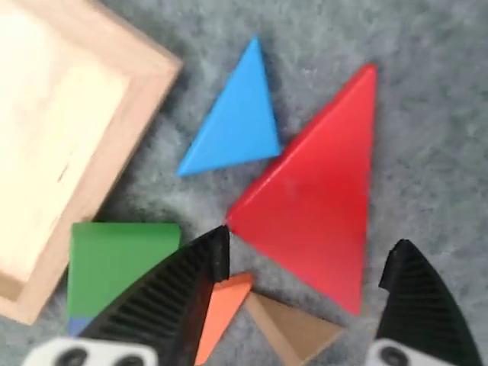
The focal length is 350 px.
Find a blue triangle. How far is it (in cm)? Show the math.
Position in the image: (232, 123)
Edges: (214, 104), (279, 141)
Apparent size = √((279 - 214)² + (141 - 104)²) = 75 px
Actual size ≈ 2.2 cm
Distance from the camera = focal length · actual size / apparent size = 350 · 2.2 / 75 = 10.3 cm
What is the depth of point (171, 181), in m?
0.118
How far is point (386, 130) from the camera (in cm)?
11.0
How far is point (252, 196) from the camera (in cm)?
11.2
